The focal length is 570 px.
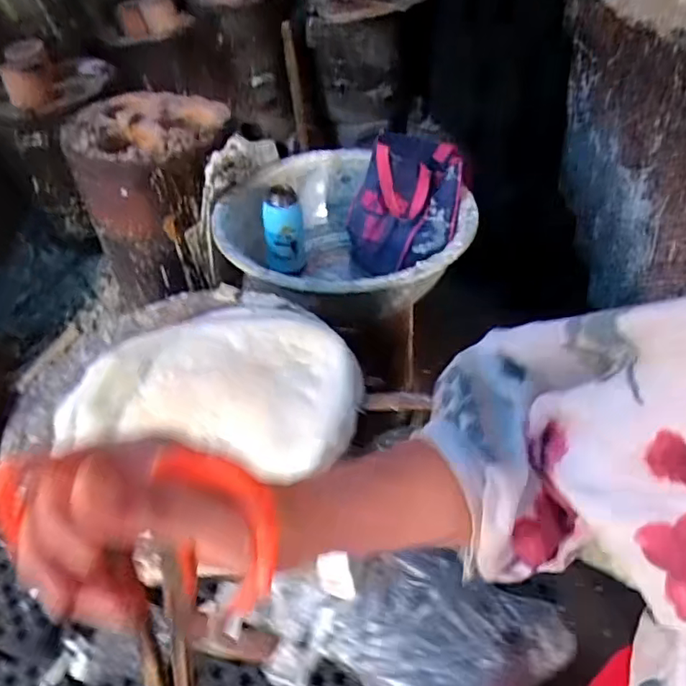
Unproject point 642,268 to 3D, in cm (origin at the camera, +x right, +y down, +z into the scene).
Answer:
(78.3, -19.5, 148.4)

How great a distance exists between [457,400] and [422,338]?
5.971 ft

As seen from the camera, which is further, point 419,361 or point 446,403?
point 419,361

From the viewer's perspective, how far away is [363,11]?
5.857 ft

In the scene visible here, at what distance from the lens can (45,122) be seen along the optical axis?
1.356 metres

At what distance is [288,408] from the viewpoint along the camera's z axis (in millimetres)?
670

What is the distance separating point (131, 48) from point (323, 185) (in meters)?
0.736

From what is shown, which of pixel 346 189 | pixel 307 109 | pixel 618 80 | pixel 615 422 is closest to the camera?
pixel 615 422

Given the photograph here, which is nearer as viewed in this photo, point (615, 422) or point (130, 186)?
point (615, 422)

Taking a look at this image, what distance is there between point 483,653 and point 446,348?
1621 millimetres

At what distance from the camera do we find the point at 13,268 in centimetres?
166.2

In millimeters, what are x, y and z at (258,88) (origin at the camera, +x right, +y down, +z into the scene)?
(-292, -880, 1960)

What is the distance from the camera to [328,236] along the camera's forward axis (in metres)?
1.317

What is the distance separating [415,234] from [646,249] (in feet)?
2.394

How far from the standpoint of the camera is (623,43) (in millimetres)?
1552

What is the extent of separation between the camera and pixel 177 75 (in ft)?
5.592

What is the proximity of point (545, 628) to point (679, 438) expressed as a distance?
49.3 cm

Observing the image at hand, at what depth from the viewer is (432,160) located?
1.156 m

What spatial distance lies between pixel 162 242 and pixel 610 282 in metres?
1.245

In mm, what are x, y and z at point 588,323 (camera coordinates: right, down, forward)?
(115, -9, 265)

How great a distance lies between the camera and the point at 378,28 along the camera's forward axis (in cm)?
192.4

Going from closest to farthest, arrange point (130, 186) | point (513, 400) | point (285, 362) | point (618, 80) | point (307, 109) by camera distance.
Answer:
point (513, 400), point (285, 362), point (130, 186), point (618, 80), point (307, 109)

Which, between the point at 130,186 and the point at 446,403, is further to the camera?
the point at 130,186
